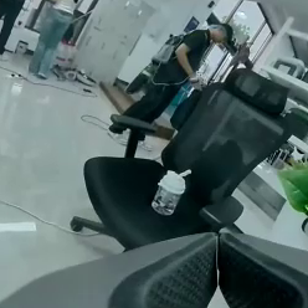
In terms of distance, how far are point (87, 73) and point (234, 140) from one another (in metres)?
3.901

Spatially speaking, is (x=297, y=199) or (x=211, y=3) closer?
(x=297, y=199)

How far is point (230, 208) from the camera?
55.7 centimetres

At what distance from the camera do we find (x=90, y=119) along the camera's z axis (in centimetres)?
250.0

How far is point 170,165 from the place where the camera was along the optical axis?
103.1 centimetres

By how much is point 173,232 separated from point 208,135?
0.488m

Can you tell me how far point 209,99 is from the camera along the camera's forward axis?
3.093 feet

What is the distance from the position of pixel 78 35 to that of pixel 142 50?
1.445 meters

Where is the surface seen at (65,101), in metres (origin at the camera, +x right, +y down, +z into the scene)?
(-1.266, -0.705, 2.633)

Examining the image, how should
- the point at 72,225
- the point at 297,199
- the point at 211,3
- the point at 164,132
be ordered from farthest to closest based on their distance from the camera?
the point at 211,3 > the point at 164,132 > the point at 72,225 > the point at 297,199

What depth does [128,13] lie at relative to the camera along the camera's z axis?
338.2cm

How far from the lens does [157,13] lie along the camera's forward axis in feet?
12.268

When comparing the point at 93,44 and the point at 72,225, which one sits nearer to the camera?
the point at 72,225

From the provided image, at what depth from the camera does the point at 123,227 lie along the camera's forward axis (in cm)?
64.1

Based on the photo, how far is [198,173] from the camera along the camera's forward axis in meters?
0.905

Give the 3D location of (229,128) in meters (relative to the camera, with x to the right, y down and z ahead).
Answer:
(0.355, -0.123, 0.843)

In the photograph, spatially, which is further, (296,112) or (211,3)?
(211,3)

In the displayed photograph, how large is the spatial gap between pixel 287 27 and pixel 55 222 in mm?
2375

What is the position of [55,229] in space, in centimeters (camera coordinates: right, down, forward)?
(-57.5, 41.7, 105.5)

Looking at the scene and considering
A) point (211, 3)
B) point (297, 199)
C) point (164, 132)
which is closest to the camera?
point (297, 199)

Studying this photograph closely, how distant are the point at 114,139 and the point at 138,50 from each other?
2779 millimetres

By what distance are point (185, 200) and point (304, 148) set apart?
104.1 cm

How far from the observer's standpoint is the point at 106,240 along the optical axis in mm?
1123
